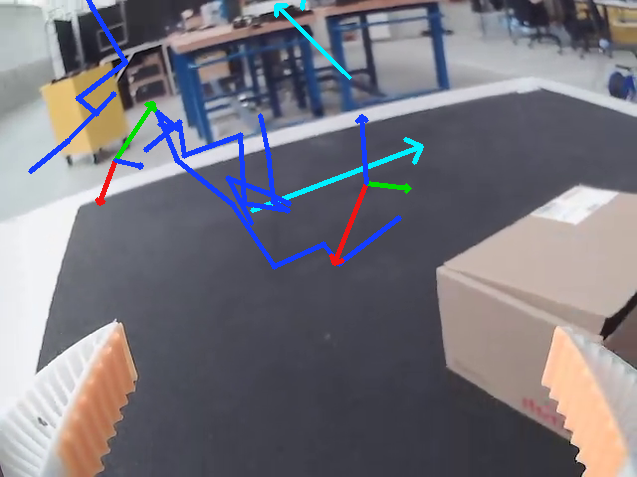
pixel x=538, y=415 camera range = 307mm.
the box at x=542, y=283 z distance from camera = 294mm.
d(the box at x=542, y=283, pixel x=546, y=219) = 88mm.
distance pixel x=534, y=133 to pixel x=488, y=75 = 3935mm.
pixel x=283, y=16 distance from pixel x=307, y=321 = 2957mm.
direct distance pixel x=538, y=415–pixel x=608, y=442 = 241mm.
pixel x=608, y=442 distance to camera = 87mm.
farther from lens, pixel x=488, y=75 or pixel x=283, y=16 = Pixel x=488, y=75.
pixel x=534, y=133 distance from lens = 836mm.
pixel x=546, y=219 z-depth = 365mm.
